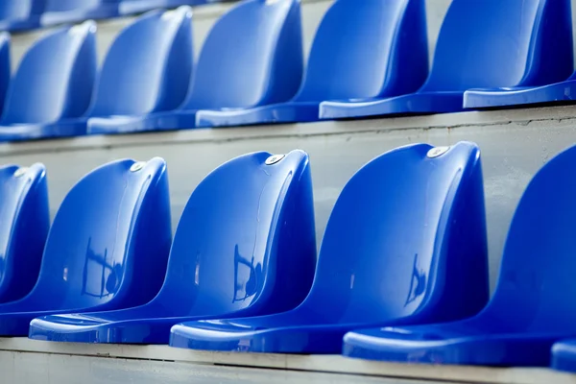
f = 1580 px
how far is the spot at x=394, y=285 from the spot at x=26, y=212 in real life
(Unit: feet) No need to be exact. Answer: 3 ft
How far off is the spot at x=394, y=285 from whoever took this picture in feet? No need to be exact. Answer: 8 ft
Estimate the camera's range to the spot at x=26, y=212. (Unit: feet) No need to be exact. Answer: 11 ft
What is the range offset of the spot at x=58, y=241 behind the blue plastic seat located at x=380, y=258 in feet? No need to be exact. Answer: 2 ft
